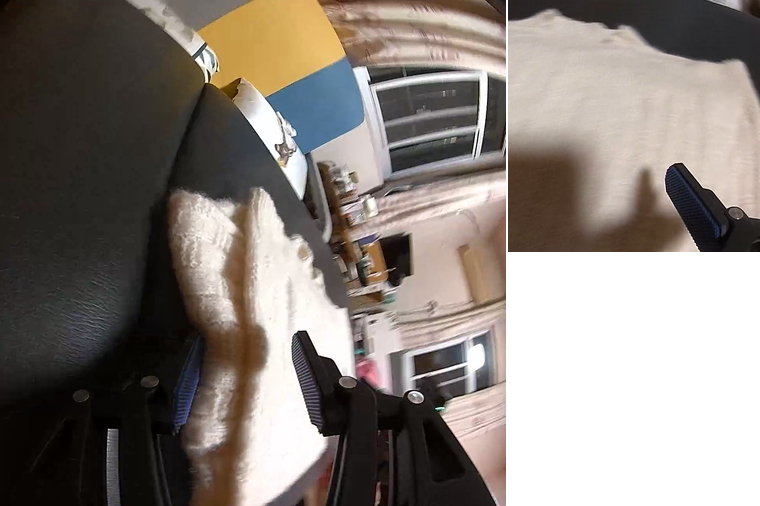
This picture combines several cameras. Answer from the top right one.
Comparing how far the point at x=641, y=41 and the cream knit garment at x=568, y=96 are from the camera, the farther is the point at x=641, y=41.
In camera coordinates, the point at x=520, y=215 has a depth of 136 millimetres.
The cream knit garment at x=568, y=96 and the point at x=744, y=185 sit about 168 millimetres from each other.
The photo places the point at x=631, y=59 at a depth of 220 millimetres.
The range from the camera to the point at x=678, y=196 is 100 millimetres.
